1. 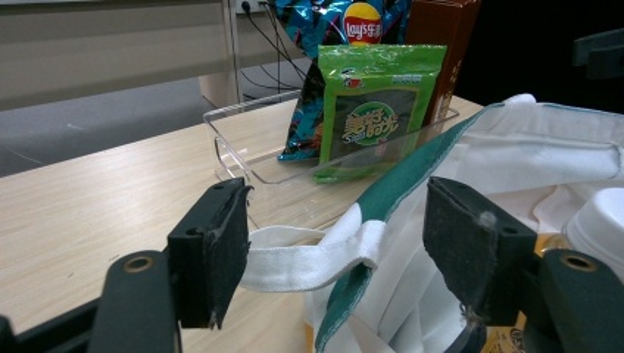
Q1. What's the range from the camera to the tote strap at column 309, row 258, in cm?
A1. 16.6 centimetres

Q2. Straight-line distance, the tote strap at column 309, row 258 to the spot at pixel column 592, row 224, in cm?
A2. 11.5 centimetres

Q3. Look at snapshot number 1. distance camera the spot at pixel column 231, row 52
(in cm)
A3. 154.8 centimetres

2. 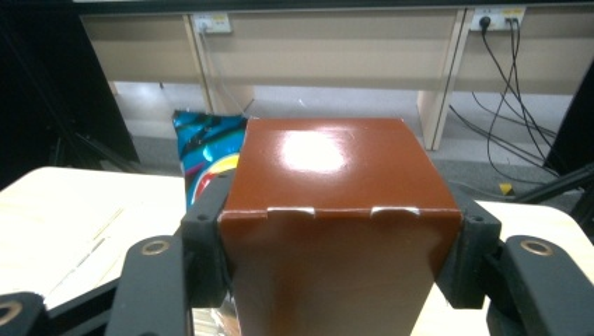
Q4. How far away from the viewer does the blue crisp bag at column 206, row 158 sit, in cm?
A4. 18.1 centimetres

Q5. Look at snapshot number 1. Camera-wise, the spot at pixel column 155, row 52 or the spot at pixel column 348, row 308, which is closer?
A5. The spot at pixel column 348, row 308

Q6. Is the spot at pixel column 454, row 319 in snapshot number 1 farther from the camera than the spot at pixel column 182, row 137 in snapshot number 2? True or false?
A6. True

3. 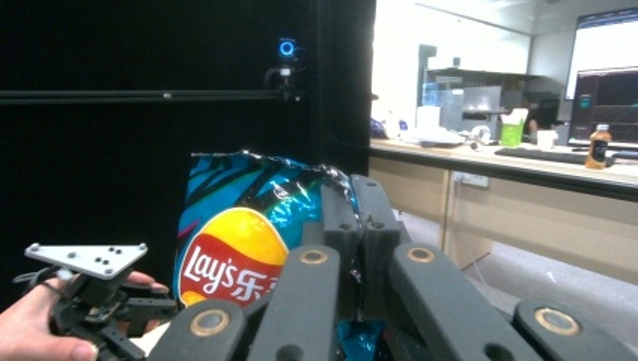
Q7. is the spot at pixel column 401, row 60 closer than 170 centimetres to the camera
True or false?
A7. False

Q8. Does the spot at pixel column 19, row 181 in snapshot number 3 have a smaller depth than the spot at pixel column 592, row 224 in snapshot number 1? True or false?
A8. False

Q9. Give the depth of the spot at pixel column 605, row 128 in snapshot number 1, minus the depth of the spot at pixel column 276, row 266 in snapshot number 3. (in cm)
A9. 13.7 centimetres

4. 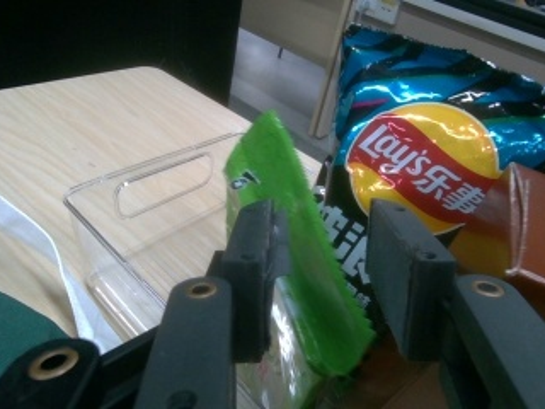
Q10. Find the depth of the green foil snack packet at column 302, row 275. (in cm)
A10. 9.9 centimetres

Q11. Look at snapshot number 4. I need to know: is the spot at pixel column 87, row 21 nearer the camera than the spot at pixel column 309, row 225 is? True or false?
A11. False

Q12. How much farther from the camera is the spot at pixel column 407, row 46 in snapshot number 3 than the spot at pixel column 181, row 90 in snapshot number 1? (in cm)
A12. 173.4 centimetres

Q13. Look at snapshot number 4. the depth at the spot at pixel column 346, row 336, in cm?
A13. 8.6 centimetres

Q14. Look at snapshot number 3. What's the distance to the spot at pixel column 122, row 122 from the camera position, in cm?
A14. 112.9 centimetres

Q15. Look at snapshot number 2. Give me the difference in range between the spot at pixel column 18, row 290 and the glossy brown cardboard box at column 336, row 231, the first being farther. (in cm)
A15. 25.7 centimetres

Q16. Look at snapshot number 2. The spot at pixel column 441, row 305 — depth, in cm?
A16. 28.4 centimetres

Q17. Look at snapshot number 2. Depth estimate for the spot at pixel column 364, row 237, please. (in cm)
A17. 7.2 centimetres

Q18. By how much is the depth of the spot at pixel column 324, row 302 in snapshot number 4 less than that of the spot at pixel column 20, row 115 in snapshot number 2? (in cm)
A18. 101.1 centimetres

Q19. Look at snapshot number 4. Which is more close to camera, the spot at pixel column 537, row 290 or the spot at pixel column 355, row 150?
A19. The spot at pixel column 537, row 290

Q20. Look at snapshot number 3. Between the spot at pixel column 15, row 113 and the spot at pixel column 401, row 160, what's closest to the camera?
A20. The spot at pixel column 15, row 113

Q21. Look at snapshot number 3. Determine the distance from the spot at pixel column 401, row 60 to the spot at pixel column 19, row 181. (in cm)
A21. 367.6 centimetres

